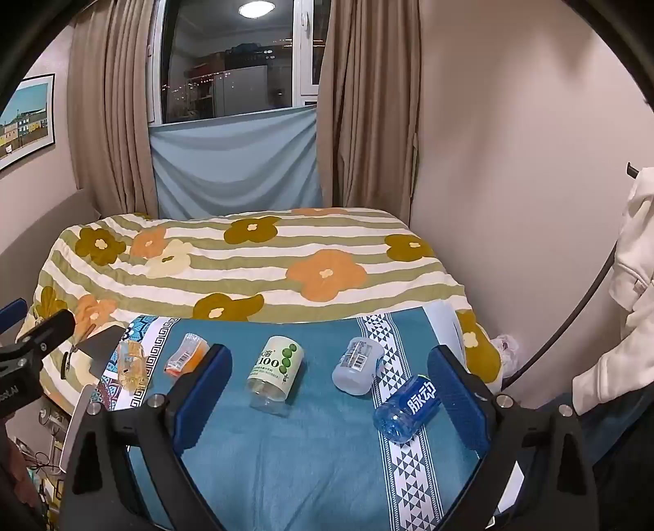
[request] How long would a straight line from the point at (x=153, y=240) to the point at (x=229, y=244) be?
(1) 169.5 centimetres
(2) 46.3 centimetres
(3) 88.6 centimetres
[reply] 2
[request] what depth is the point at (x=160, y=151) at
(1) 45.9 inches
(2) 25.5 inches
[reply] 1
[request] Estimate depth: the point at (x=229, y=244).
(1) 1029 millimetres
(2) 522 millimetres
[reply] 1
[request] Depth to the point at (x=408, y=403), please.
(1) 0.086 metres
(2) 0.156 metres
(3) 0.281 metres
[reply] 3
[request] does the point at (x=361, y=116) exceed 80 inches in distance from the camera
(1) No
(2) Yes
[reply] 1
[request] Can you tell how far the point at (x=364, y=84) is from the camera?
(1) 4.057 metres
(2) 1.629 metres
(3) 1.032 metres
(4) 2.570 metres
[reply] 3
